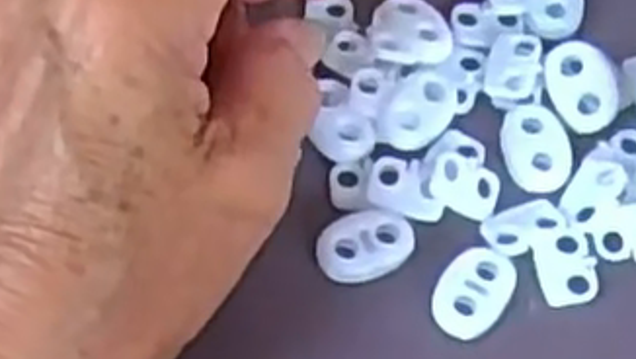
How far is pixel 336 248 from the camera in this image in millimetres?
289

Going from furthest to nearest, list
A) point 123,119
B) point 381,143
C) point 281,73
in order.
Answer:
point 381,143 → point 281,73 → point 123,119

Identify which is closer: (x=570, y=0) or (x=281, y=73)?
(x=281, y=73)

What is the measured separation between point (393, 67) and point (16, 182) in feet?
0.36

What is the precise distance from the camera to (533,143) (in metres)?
0.31

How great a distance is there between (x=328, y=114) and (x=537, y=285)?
63mm

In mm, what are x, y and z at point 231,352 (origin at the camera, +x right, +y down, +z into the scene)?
(-19, 38, 278)

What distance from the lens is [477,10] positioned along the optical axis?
1.071ft

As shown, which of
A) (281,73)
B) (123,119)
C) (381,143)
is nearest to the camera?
(123,119)

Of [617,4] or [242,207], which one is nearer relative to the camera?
[242,207]

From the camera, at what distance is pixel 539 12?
32.5 centimetres

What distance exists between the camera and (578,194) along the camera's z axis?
0.30 meters

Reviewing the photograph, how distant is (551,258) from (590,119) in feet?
0.12

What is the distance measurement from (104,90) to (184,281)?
1.56 inches

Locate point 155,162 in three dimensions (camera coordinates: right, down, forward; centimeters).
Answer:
(-3.0, -0.3, 23.7)

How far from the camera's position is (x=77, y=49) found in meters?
0.23

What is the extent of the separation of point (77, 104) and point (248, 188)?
0.04 meters

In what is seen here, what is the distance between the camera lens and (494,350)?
11.18 inches

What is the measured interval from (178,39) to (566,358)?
4.50 inches

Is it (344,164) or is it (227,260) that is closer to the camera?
(227,260)

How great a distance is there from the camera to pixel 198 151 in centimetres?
24.5

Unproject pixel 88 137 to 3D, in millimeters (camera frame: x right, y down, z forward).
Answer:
(-42, -8, 230)

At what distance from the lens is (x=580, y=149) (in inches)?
12.08
